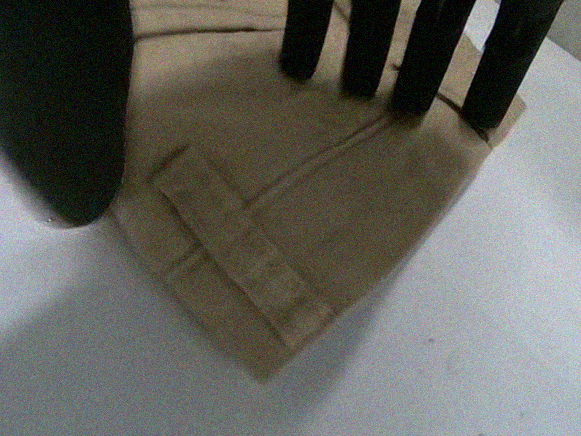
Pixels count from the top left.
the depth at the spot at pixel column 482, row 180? approx. 25.4 centimetres
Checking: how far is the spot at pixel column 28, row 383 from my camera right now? approx. 10.9 centimetres
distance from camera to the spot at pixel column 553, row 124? approx. 35.8 centimetres
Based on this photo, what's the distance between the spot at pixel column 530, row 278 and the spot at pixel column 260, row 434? approx. 15.5 centimetres
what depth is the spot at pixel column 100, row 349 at approx. 12.1 centimetres
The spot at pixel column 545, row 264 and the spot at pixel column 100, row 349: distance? approx. 20.7 centimetres
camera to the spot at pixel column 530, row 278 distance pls approx. 21.4 centimetres
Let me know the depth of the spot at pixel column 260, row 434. approx. 12.3 centimetres
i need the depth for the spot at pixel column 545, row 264 approx. 22.7 centimetres
